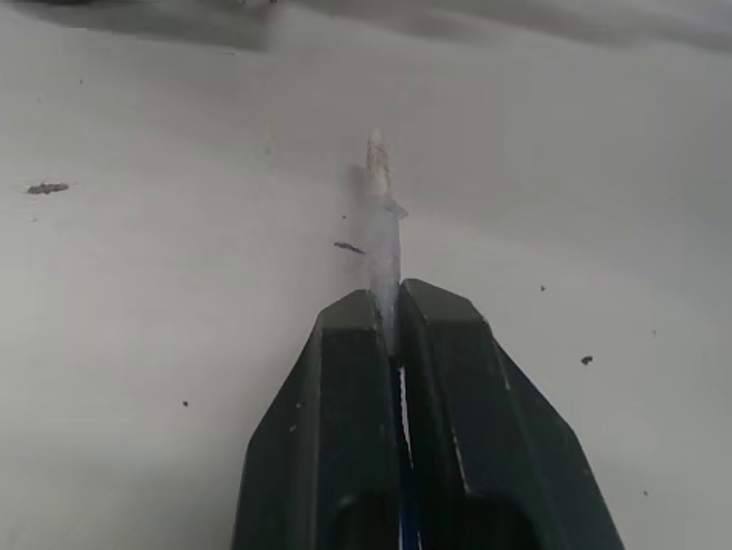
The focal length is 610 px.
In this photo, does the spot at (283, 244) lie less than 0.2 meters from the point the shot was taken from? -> Yes
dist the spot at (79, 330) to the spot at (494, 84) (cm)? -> ~10.6 centimeters
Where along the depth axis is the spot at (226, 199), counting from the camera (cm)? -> ~11.8 centimeters
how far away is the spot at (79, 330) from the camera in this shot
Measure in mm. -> ~100 millimeters
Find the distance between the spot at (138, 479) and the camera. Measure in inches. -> ~3.5 inches
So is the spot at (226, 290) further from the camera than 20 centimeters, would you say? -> No
